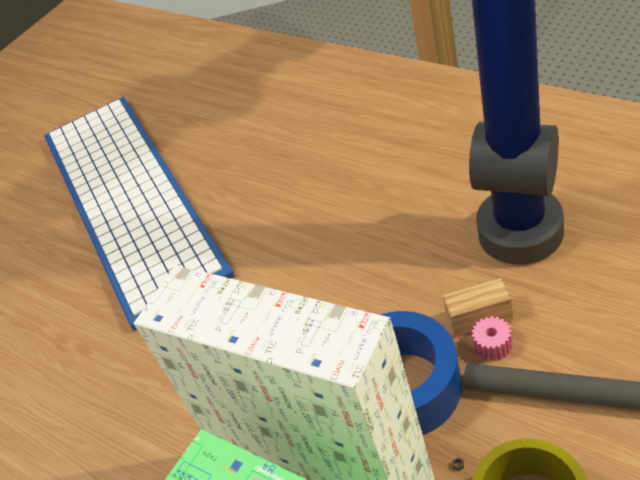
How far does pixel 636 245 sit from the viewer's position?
881mm

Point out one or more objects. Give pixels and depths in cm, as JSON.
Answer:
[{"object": "block", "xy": [477, 306], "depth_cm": 82.8}, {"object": "keyboard", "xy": [131, 205], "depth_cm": 108.9}]

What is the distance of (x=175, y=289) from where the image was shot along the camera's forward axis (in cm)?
61.9

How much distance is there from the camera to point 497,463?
712mm

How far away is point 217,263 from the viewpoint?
0.979 m

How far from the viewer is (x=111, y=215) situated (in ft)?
3.544

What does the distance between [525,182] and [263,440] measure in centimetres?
35.6

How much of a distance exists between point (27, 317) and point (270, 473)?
1.844 ft

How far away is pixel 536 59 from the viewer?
753 millimetres

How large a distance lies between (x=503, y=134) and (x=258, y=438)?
0.360 metres

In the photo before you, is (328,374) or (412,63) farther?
(412,63)

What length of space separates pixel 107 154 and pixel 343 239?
0.392m

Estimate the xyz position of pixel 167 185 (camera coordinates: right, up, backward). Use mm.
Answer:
(-197, 70, -1095)

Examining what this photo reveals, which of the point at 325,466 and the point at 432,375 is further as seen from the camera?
the point at 432,375

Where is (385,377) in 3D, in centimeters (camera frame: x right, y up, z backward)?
(4.4, -9.2, -57.1)

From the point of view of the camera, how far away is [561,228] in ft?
2.908

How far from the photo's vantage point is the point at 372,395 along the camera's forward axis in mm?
556

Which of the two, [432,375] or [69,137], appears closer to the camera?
[432,375]
